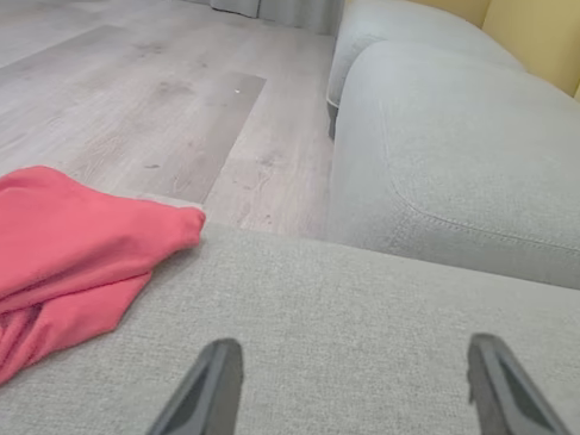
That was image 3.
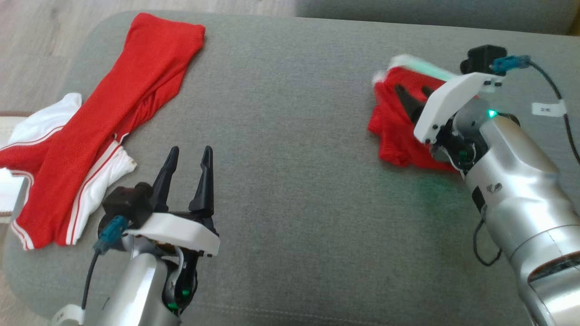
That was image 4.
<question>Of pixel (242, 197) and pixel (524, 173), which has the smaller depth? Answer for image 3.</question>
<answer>pixel (524, 173)</answer>
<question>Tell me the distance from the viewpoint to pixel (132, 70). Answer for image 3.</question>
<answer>2.15 m</answer>
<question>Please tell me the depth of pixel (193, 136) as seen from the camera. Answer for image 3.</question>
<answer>1.69 m</answer>
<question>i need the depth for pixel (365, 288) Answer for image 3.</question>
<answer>0.38 m</answer>
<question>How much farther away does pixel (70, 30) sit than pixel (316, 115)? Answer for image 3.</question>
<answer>0.36 m</answer>
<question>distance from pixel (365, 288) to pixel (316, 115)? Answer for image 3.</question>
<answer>1.79 m</answer>
